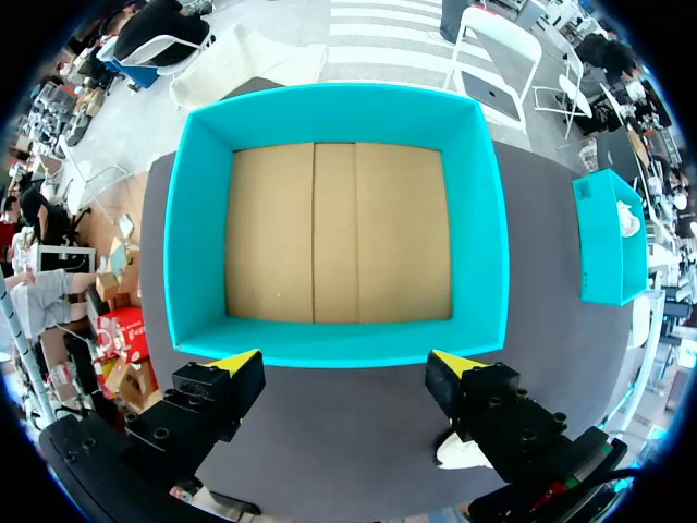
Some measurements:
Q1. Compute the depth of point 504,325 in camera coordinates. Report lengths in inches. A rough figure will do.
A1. I'd estimate 8 inches.

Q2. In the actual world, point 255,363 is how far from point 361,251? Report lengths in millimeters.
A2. approx 253 millimeters

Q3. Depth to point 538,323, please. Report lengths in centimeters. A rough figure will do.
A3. Estimated at 34 centimeters.

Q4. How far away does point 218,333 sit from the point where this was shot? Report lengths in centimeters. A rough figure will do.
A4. Its depth is about 25 centimeters.

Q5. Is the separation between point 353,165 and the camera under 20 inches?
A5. Yep.

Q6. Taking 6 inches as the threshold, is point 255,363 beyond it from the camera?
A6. Nope.

